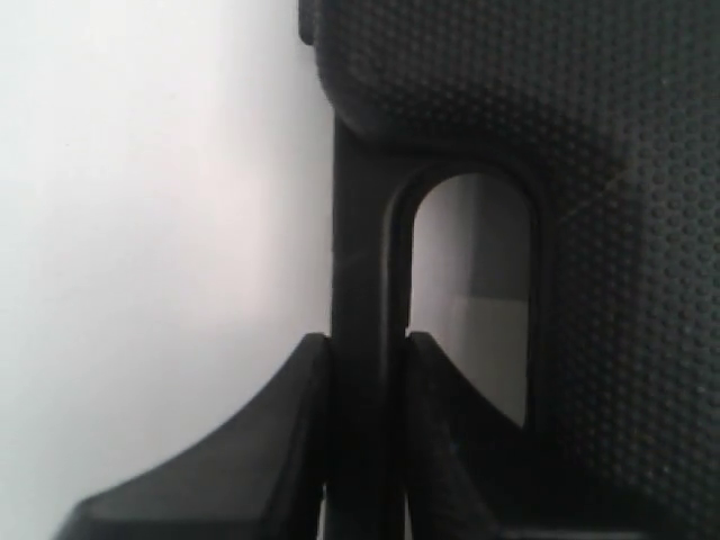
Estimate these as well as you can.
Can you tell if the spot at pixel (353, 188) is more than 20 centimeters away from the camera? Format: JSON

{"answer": false}

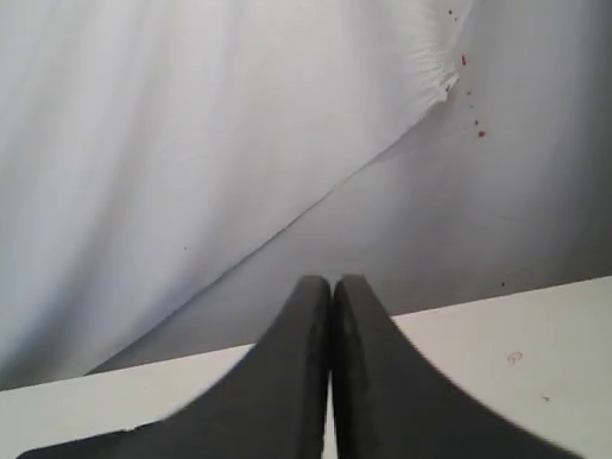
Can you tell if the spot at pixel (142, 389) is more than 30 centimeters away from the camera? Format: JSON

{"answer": true}

